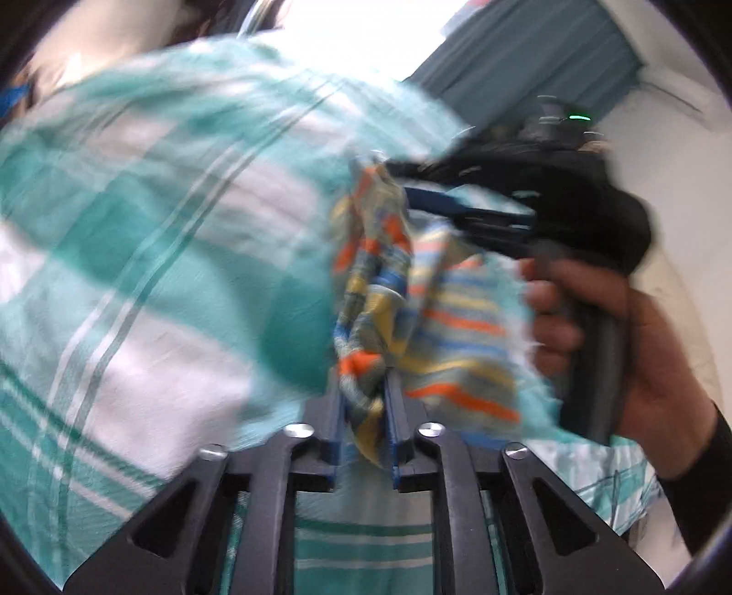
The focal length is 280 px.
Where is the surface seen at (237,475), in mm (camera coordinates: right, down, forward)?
(-34, 47, 61)

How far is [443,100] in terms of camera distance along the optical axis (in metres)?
1.648

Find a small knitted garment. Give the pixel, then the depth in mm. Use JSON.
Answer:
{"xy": [438, 315], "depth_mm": 220}

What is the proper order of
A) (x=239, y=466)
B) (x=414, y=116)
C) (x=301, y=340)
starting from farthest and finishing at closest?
(x=414, y=116) > (x=301, y=340) > (x=239, y=466)

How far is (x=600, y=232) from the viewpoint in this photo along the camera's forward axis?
0.095m

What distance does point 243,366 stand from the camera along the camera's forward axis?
13.6cm

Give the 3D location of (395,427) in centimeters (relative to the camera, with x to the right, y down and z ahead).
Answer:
(1.0, 3.8, 7.9)

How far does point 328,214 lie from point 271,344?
0.131 meters

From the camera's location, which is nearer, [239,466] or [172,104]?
[239,466]

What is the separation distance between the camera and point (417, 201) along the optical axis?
20.4cm

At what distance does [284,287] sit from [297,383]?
0.207 feet

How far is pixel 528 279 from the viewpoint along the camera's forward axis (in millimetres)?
139

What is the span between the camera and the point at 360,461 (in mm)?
139

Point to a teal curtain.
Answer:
(525,63)

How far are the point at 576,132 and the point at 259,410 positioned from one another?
9.58 inches

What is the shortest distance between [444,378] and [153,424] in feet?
0.565

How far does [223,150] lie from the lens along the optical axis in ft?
0.676

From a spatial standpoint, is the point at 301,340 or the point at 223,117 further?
the point at 223,117

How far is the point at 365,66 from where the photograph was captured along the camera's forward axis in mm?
852
